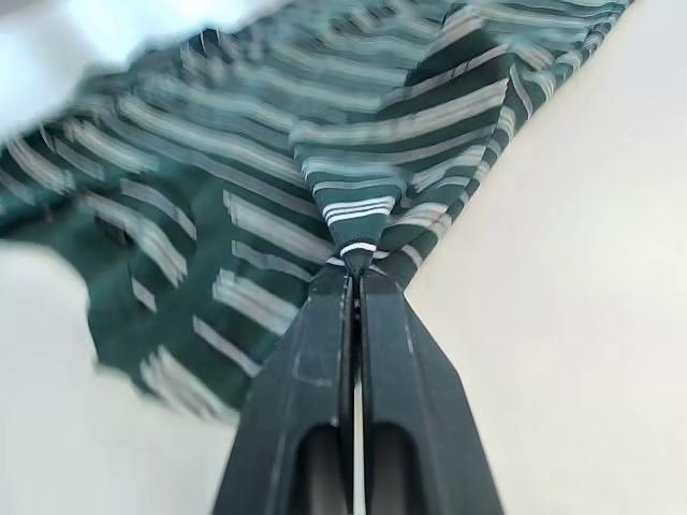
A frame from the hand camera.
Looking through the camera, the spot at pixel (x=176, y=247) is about 0.154 m away.
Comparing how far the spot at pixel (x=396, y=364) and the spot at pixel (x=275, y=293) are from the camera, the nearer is the spot at pixel (x=396, y=364).
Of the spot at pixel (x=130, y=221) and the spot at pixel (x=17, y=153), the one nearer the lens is the spot at pixel (x=130, y=221).
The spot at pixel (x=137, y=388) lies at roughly 0.125 m from the camera.
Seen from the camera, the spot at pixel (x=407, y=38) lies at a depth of 0.234 m.
